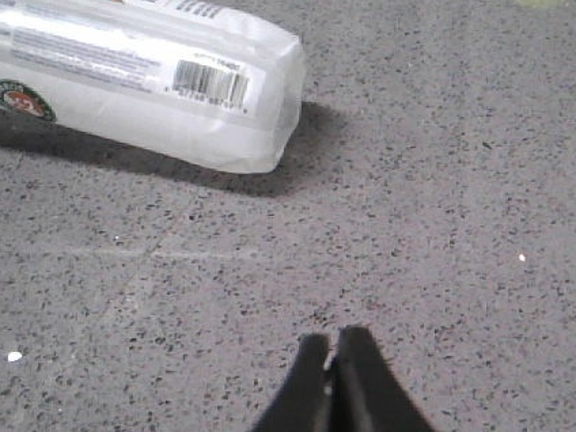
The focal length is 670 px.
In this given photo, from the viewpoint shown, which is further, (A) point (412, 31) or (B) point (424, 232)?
(A) point (412, 31)

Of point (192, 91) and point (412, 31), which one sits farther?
point (412, 31)

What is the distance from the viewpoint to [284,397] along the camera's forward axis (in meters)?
0.090

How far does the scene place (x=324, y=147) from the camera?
34.1 centimetres

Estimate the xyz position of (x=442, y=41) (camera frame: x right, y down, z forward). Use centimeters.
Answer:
(9.4, -10.7, 40.1)

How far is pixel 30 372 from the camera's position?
264mm

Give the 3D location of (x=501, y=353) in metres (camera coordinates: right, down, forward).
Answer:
(0.082, 0.053, 0.254)

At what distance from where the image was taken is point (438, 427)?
236 mm

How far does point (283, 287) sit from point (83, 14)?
151mm

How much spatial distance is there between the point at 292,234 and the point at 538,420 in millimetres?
127

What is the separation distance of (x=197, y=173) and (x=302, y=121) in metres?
0.063

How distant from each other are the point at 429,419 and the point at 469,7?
28.7 cm

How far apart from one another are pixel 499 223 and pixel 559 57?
0.142 meters

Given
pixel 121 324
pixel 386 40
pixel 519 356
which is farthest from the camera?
pixel 386 40

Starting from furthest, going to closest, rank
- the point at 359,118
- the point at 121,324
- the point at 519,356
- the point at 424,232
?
the point at 359,118, the point at 424,232, the point at 121,324, the point at 519,356

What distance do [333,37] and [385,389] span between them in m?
0.348

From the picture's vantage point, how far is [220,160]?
302mm

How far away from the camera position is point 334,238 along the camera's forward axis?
0.981 ft

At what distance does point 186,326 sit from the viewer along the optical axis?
0.896ft

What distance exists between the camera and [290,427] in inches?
3.26

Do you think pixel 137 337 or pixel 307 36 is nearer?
pixel 137 337

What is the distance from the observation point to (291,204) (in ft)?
1.034

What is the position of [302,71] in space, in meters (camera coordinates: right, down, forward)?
(0.007, -0.067, 0.309)
